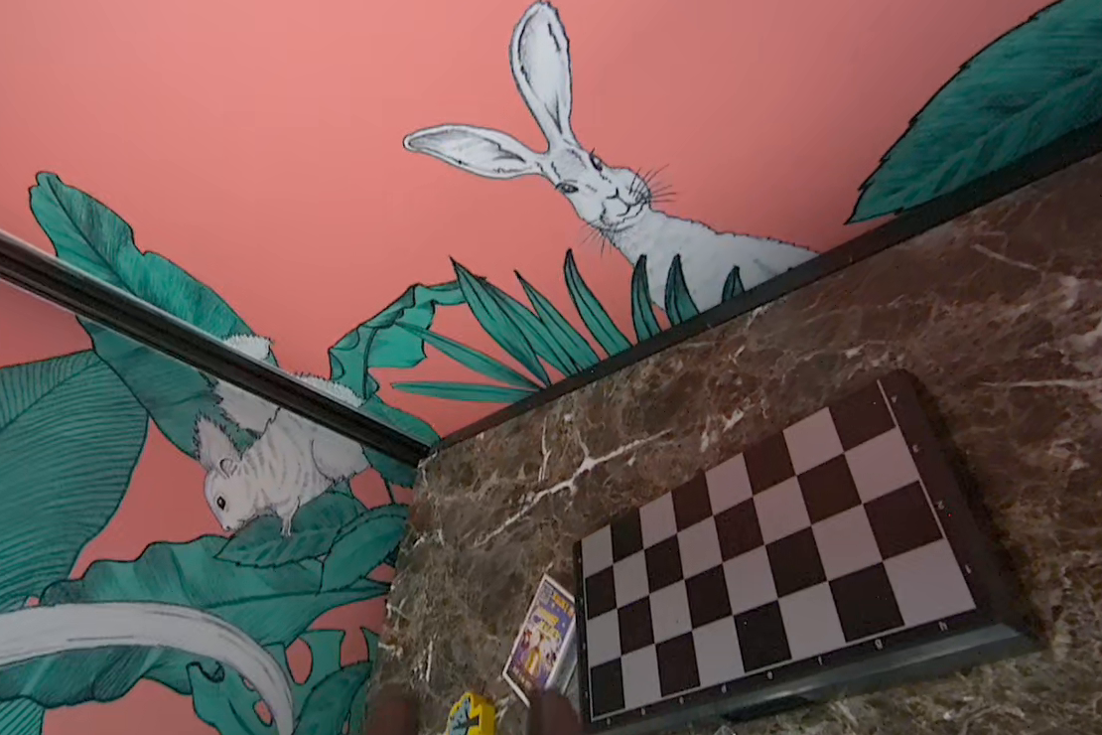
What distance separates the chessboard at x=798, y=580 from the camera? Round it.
39 centimeters.
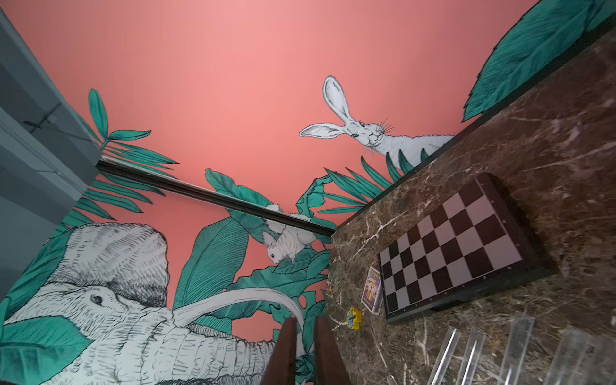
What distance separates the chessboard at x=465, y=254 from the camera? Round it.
32 centimeters.
